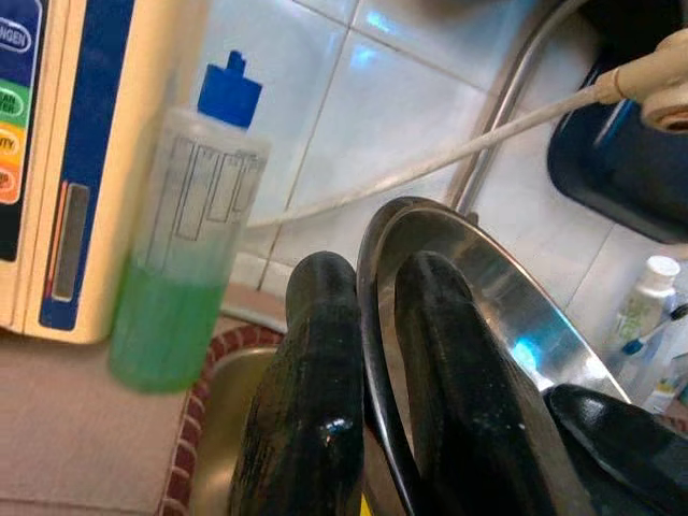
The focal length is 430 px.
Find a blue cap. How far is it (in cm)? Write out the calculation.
Position in the image: (228, 97)
Opposite edges: (221, 119), (241, 55)
Size in pixels = √((241 - 221)² + (119 - 55)²) = 67 px
Physical size ≈ 3.6 cm
Distance from the camera = focal length · physical size / size in pixels = 430 · 3.6 / 67 = 23.1 cm
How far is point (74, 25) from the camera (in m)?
0.19
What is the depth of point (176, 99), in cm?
23.2
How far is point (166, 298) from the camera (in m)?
0.24
